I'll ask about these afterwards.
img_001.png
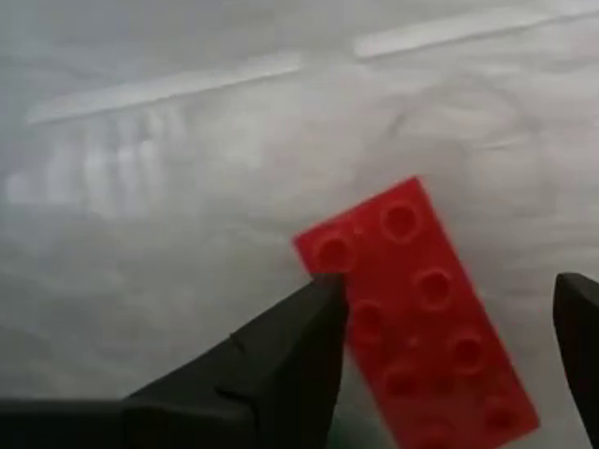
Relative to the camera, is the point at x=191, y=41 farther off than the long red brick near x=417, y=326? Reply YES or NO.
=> YES.
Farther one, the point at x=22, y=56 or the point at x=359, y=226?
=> point at x=22, y=56
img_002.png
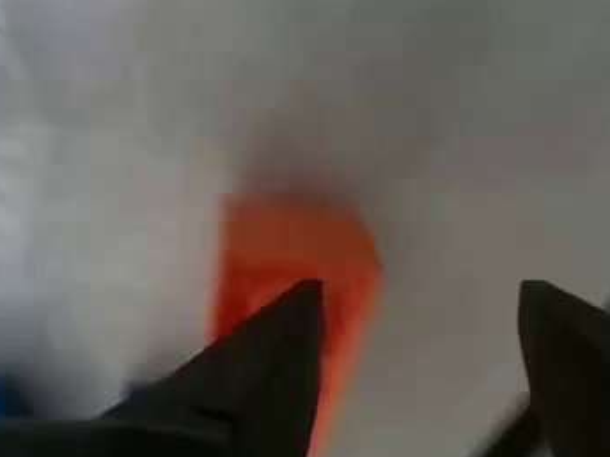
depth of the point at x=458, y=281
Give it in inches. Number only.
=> 6.0
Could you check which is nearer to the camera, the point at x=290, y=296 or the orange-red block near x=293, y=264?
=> point at x=290, y=296
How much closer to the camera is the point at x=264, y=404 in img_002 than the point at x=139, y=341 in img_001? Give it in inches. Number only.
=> 3.3
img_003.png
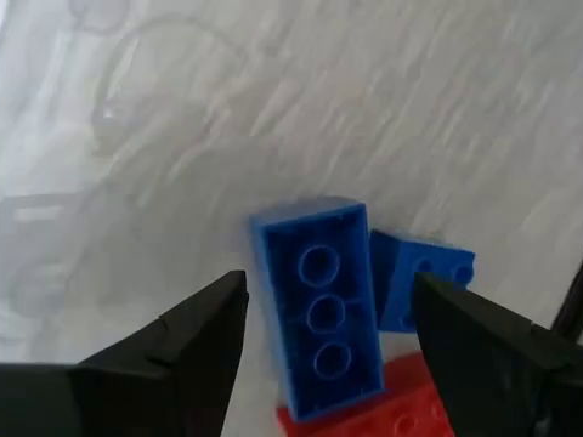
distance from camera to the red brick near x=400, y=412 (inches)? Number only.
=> 5.4
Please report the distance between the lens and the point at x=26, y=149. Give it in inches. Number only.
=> 4.1
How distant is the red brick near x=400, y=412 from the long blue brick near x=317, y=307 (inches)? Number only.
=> 2.0
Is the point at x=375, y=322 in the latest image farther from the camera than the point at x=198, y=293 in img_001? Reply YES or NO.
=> NO.
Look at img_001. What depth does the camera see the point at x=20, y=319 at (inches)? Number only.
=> 6.3
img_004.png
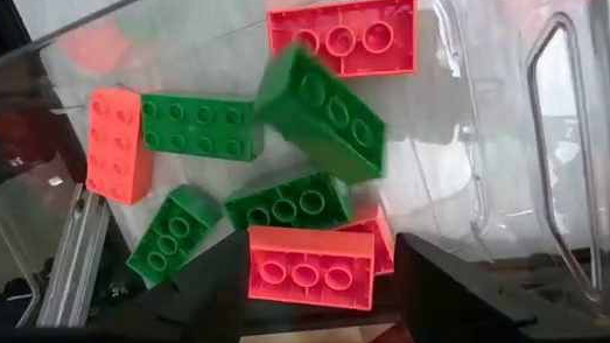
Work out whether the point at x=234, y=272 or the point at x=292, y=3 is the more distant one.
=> point at x=292, y=3
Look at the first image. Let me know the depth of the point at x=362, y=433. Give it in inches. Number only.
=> 5.7
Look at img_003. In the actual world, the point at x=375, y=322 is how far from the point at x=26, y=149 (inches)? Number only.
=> 4.5
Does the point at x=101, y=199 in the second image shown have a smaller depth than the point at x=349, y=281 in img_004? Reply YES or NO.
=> YES.
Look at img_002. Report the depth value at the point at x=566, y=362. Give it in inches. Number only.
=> 3.1
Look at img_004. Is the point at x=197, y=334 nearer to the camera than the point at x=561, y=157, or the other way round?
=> point at x=197, y=334
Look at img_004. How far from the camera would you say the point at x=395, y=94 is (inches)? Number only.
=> 7.9
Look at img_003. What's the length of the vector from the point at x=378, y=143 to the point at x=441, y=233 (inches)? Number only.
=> 1.8
